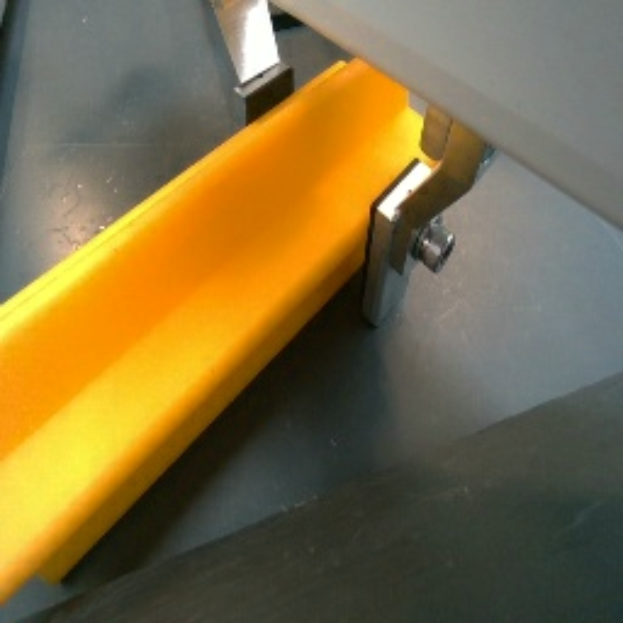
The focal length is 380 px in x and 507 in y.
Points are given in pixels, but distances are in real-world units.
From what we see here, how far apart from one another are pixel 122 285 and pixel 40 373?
2.5cm

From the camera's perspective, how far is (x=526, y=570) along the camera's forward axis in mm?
65

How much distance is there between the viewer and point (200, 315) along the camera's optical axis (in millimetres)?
106

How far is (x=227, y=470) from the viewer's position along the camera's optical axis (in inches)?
4.46

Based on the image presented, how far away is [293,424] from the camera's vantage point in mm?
119

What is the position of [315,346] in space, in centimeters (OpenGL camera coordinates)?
(0.4, -0.9, -13.1)

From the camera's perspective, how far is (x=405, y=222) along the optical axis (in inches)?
3.99

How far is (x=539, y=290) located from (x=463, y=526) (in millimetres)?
91

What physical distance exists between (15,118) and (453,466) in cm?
23.5

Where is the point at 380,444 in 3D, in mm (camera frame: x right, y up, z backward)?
(23, -30, -116)

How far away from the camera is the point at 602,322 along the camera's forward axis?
0.438ft

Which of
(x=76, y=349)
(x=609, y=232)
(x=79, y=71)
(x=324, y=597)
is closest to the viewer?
(x=324, y=597)

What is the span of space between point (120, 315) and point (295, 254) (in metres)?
0.050

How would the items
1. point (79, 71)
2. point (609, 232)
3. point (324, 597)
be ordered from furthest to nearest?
1. point (79, 71)
2. point (609, 232)
3. point (324, 597)

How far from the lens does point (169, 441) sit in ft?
0.323

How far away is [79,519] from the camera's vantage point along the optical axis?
8.7 cm

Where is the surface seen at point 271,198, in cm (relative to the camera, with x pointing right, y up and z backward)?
(-1.0, 2.7, -11.9)

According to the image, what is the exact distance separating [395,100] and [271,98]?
4.7cm

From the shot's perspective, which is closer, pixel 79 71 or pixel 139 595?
pixel 139 595

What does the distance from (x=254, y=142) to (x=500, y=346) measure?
0.097 meters

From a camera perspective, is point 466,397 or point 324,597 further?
point 466,397

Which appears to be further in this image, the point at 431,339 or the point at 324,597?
the point at 431,339

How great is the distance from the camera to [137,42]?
224mm
